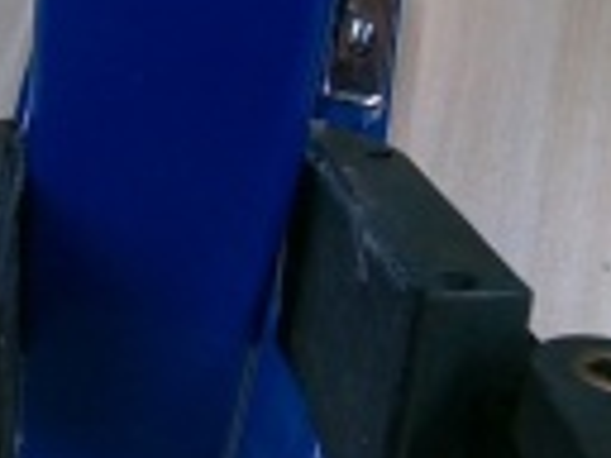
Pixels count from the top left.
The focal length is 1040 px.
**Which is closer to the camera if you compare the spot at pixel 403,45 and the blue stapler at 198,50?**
the blue stapler at 198,50

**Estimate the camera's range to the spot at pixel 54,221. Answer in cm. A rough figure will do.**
about 9 centimeters

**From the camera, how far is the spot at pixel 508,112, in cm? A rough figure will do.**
about 18 centimeters

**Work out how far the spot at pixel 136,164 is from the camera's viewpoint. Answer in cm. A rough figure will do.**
about 9 centimeters

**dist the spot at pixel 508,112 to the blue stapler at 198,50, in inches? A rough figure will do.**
about 4 inches

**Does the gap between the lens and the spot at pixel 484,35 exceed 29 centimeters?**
no

